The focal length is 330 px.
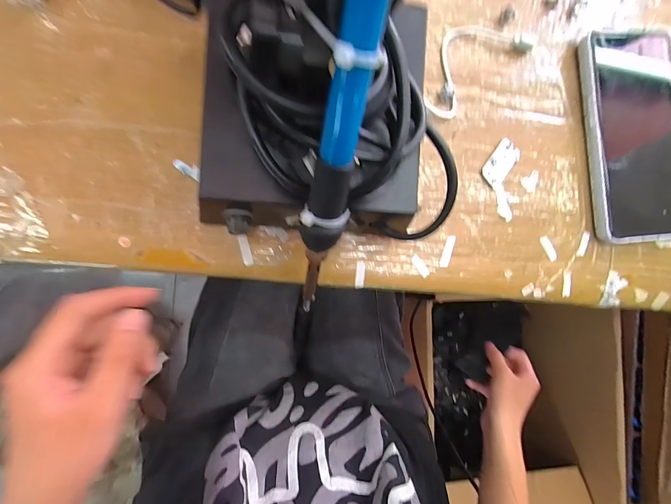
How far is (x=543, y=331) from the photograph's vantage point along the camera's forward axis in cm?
83.1

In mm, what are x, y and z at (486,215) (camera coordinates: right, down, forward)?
(114, -28, 248)

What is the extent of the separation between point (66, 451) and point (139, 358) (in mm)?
52

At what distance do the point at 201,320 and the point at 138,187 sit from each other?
0.231 metres

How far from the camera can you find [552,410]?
821 mm

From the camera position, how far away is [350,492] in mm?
300

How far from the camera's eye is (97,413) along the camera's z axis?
172 mm

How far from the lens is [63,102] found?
210mm

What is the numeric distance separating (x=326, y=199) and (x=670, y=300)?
1.036ft

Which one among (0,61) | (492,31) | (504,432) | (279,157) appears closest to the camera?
(279,157)

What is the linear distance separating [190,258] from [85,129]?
106mm

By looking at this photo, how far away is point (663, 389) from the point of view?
678 mm

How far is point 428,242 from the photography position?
0.243 meters

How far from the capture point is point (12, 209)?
0.205 metres

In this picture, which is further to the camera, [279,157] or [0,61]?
[0,61]

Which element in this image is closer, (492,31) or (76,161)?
(76,161)

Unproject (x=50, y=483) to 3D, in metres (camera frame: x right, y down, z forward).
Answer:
(-0.147, 0.119, 0.169)

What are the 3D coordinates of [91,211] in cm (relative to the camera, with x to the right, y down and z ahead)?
(-15.8, -2.6, 21.2)

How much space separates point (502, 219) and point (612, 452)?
80.9 centimetres

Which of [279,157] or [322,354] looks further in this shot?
[322,354]

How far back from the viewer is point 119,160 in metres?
0.214

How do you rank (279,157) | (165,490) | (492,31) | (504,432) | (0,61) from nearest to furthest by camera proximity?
(279,157) → (0,61) → (492,31) → (165,490) → (504,432)

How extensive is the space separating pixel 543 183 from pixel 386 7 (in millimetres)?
213
